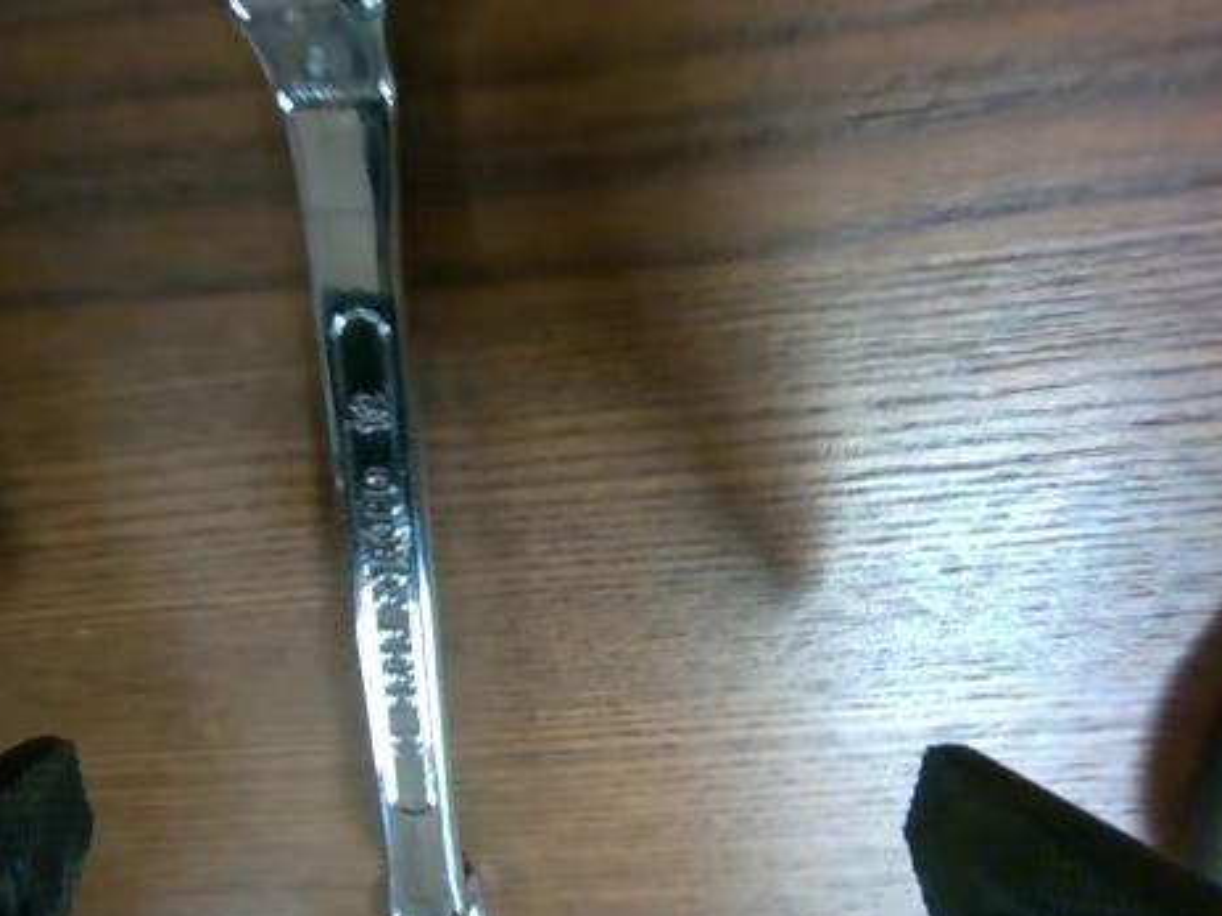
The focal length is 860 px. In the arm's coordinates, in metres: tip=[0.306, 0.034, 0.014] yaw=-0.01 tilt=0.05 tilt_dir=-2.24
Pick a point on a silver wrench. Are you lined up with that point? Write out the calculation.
Silver wrench: at (378, 529)
Spot straight below the gripper: (502, 641)
Error right in the image ≈ -0.014 m
Error up in the image ≈ 0.023 m
Image right, in the arm's axes = (cos(yaw), sin(yaw)) = (cos(-0.01), sin(-0.01)) = (1.000, -0.010)
Image up, in the arm's axes = (-sin(yaw), cos(yaw)) = (0.010, 1.000)
Move = error right · image right + error up · image up = -0.014 · (1.000, -0.010) + 0.023 · (0.010, 1.000) = (-0.014, 0.023) m
Goal = tip + move = (0.306, 0.034) + (-0.014, 0.023) = (0.292, 0.057) m
Distance to move = √((-0.014)² + 0.023²) = 0.027 m
Lined up (within 0.02 m)? 0.027 ≥ 0.02, so no
